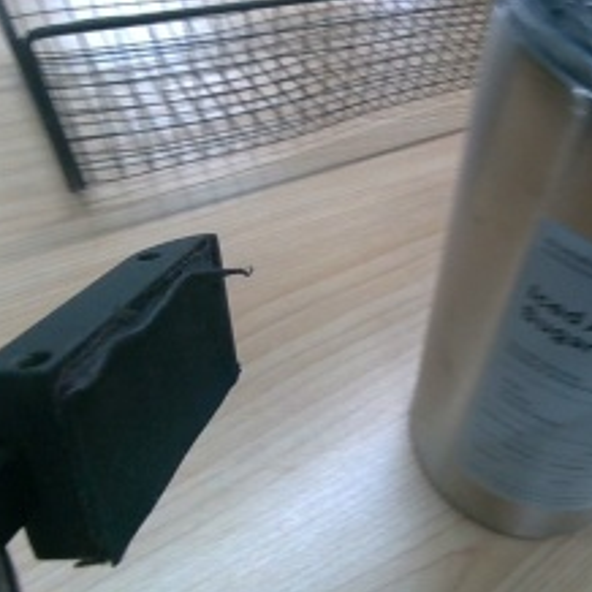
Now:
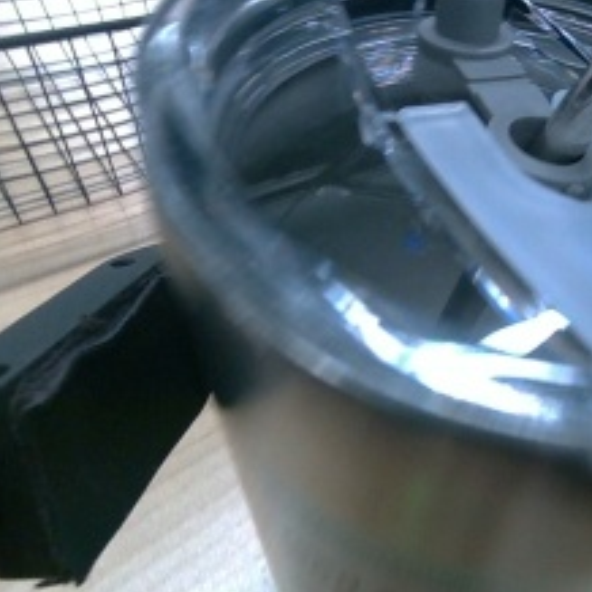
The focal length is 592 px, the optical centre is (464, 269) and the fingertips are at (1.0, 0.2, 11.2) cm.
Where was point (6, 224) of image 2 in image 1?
[166, 163]
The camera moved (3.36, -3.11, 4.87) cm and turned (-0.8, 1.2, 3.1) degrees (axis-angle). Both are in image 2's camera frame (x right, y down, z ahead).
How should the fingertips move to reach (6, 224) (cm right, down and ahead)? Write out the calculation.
In image 1: (166, 163)
Lens distortion: small
Corrected for the turn = (166, 163) rotated by (0.8, -1.2, -3.1) degrees = (144, 170)
Disparity in x = 144 - 6 = 138 px
Pixels from centre = 144 - 464 = -320 px
Depth = (focal length * move right - pixels from centre * move ahead) / disparity = (592 * 3.36 - (-320) * 4.87) / 138 = (1989.12 - (-1558.4)) / 138 = 3547.52 / 138 = 25.7 cm
Right of the camera: about -20.1 cm
Down from the camera: about -2.0 cm
From the fingertips = (right, down, depth) - fingertips = (-20.1, -2.0, 25.7) - (1.0, 0.2, 11.2) = (-21.1, -2.2, 14.5) cm
Between the fingers? no
